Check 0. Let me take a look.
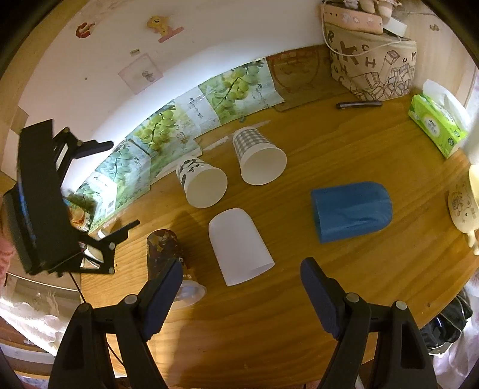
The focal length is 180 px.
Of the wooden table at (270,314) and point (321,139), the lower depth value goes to the wooden table at (270,314).
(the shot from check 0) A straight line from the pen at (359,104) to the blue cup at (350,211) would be 27 cm long.
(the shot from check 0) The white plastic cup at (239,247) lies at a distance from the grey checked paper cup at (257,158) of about 13 cm.
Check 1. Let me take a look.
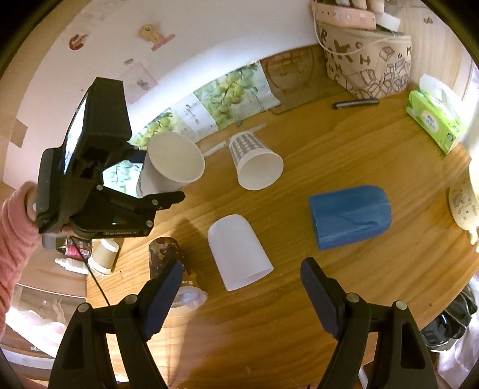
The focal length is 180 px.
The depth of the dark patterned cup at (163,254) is 26 cm.
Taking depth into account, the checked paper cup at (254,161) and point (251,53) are 25 cm apart.
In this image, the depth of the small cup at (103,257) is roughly 35 cm.
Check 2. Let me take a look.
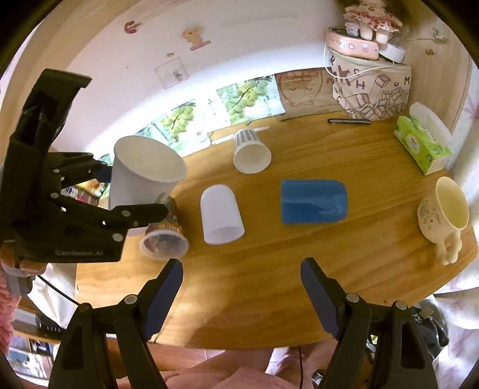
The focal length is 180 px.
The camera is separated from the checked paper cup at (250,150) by 33 cm.
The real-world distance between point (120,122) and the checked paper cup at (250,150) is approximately 43 cm.
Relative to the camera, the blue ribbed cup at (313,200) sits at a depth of 25 cm.
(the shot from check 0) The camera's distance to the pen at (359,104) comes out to 28 cm.
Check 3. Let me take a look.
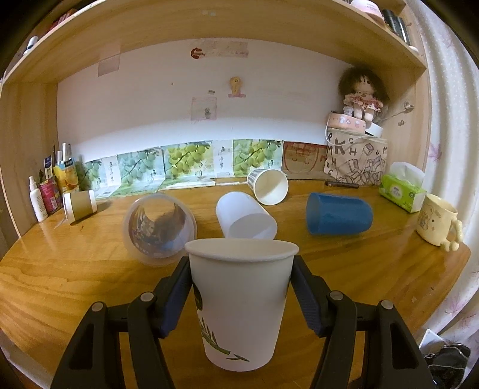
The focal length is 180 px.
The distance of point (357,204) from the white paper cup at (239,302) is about 25 cm.
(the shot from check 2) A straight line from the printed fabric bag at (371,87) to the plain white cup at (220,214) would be 42 cm long.
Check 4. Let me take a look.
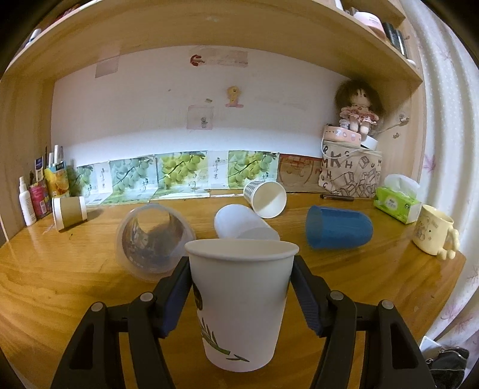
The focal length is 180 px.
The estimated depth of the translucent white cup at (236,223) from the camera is 22 cm.
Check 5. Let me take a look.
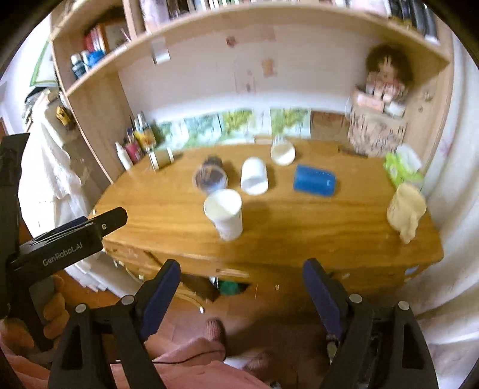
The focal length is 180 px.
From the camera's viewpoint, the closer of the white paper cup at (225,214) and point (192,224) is the white paper cup at (225,214).
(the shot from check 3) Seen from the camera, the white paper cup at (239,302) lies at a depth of 8 cm.
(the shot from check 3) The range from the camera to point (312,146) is 56 cm.
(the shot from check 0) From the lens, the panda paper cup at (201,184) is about 28 cm away.
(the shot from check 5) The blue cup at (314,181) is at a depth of 41 cm.
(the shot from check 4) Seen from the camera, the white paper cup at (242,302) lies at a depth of 8 cm.
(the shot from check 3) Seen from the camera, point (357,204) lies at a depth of 25 cm.
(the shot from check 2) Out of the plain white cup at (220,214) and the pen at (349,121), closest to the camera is the plain white cup.
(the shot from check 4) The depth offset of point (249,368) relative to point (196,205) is -31 cm.
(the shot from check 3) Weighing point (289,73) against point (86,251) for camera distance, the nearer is point (86,251).
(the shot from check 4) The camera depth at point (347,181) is 48 cm.
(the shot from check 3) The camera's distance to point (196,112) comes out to 46 cm.
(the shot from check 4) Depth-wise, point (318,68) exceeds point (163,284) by 37 cm.
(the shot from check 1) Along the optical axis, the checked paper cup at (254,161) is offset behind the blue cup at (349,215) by 7 cm.
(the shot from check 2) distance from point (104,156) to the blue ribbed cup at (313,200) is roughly 69 cm
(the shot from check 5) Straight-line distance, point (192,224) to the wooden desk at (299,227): 25 cm.
